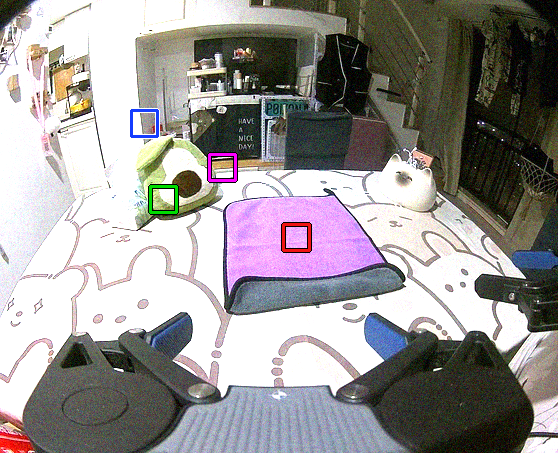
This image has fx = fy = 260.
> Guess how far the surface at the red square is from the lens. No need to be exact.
0.5 m.
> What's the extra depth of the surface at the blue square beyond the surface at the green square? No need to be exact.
1.3 m.
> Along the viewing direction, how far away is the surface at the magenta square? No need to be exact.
2.2 m.
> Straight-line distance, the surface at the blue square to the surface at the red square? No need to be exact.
2.1 m.
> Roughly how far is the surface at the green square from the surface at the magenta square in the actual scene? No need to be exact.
1.8 m.
